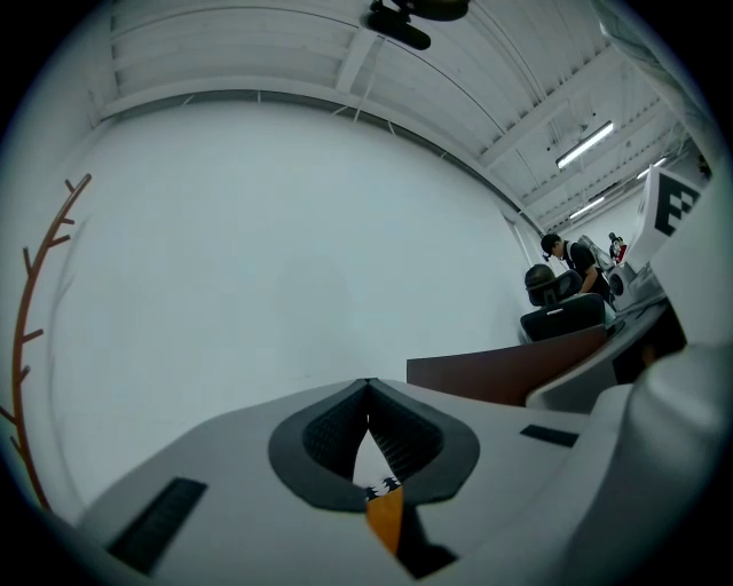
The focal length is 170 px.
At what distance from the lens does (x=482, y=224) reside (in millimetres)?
1180

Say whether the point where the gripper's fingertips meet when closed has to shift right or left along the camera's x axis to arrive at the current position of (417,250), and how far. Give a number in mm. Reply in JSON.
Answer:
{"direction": "right", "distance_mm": 214}

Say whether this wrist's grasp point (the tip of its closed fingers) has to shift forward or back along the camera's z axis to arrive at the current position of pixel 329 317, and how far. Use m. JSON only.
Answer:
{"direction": "forward", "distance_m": 0.372}

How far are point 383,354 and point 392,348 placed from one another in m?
0.038

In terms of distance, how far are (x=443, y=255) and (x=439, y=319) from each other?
0.336 metres

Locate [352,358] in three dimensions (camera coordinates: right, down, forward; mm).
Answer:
(-40, 186, 472)

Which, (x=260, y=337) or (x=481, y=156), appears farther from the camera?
(x=481, y=156)

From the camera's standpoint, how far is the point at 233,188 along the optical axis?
45.9 centimetres

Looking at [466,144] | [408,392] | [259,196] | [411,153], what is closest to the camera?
[408,392]

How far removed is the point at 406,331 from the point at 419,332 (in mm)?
61

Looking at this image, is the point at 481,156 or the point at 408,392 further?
the point at 481,156

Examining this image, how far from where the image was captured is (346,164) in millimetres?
731

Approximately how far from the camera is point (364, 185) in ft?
2.383

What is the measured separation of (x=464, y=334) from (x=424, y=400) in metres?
0.747

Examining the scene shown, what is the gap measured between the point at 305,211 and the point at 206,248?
33.8 cm

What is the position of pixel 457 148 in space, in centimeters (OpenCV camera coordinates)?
(87.2, -139.6, 125.6)

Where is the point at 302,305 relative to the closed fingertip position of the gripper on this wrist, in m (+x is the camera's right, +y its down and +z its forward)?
(-0.183, -0.021, 0.351)

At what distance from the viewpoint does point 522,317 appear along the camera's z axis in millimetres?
875

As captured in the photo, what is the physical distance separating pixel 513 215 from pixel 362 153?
2920 mm

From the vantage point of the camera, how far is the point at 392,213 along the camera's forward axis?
2.421ft

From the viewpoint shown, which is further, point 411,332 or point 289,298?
point 411,332

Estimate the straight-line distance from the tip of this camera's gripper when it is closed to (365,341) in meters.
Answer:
0.406

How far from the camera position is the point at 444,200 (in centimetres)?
101.3

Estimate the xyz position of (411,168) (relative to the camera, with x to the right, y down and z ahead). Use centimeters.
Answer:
(30.0, -82.8, 98.4)

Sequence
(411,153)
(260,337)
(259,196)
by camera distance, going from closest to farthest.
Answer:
(260,337), (259,196), (411,153)

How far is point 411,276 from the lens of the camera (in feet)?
2.177

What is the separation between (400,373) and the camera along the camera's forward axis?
518mm
